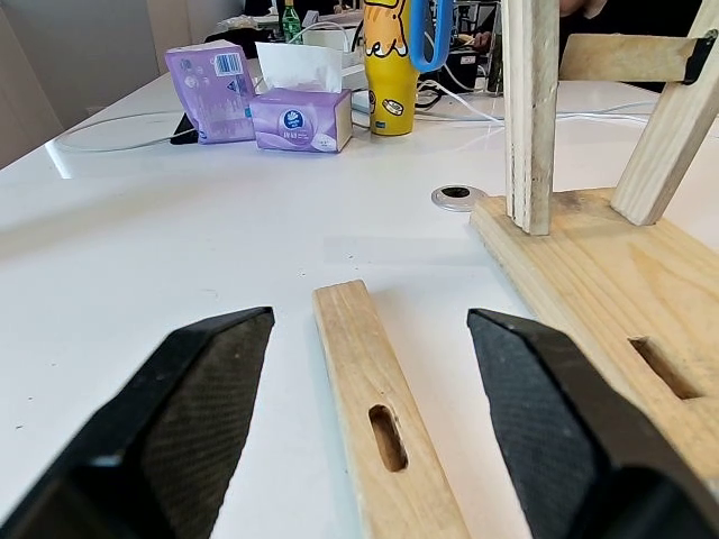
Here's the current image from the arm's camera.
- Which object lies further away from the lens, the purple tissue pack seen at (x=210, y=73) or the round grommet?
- That's the purple tissue pack.
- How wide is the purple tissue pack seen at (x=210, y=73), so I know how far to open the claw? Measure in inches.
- The purple tissue pack seen at (x=210, y=73): about 3.8in.
